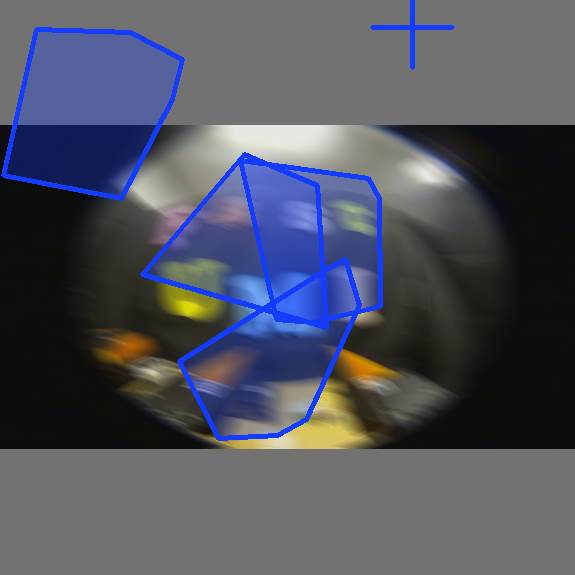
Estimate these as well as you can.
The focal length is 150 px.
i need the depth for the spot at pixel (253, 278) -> 59.8cm.
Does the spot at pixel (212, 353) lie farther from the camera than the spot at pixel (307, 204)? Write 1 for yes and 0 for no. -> 0
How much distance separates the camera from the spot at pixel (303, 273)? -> 62.3cm.
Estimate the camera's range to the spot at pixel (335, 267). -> 63.6cm.
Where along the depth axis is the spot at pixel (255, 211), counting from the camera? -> 63.3cm.
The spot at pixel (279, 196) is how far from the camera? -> 67.1cm.
